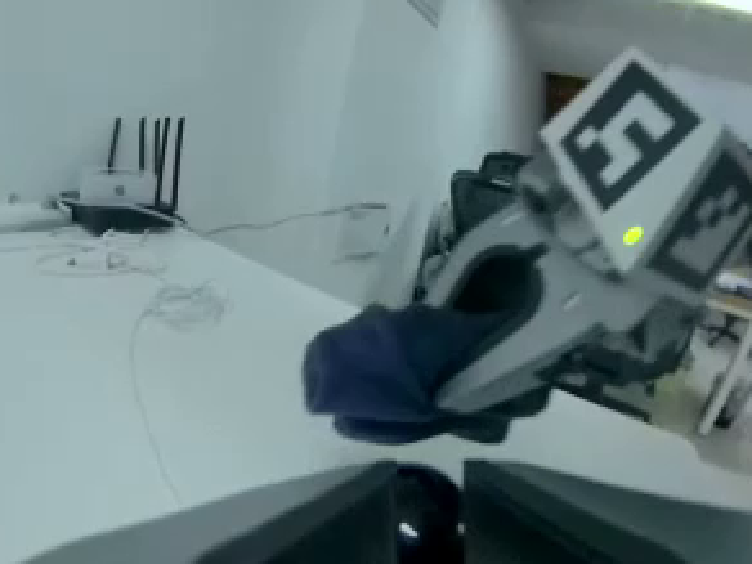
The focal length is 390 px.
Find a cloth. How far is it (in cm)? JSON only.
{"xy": [377, 372], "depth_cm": 17.5}
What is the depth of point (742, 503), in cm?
116.4
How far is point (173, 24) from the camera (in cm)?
76.8
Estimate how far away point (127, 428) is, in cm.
24.2
